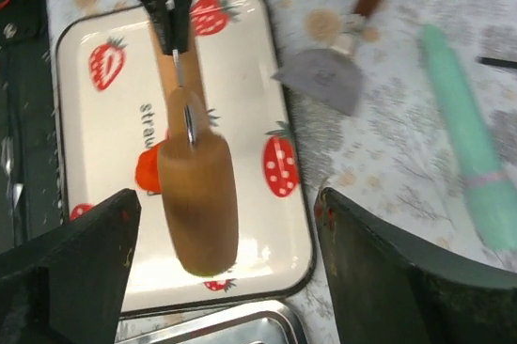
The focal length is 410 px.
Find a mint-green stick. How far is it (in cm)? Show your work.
Position in the image: (475, 152)
Opposite edges: (420, 38), (514, 249)
Apparent size = √((514 − 420)² + (249 − 38)²) = 231 px
True size ≈ 23.1 cm
Distance = focal length × true size / apparent size = 410 × 23.1 / 231 = 41.0 cm
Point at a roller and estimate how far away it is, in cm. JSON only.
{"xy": [200, 190], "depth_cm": 15.3}
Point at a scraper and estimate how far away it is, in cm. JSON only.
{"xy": [324, 77], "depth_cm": 43.3}
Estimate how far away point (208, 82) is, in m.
0.472
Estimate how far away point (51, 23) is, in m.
0.527
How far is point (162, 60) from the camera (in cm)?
27.5
